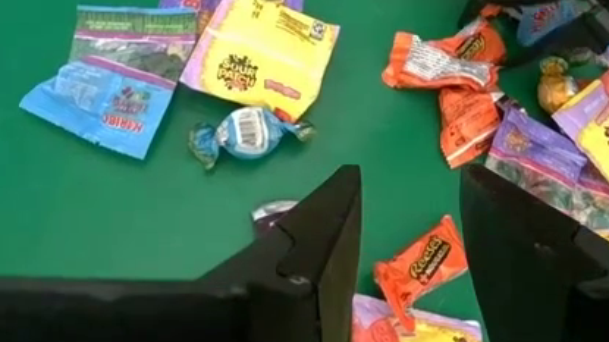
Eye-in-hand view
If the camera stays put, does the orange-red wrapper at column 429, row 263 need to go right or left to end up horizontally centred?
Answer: Left
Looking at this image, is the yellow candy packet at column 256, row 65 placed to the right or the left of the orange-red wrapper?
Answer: Left
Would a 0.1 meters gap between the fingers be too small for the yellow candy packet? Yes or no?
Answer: No
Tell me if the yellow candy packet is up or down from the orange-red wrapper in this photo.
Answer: Up
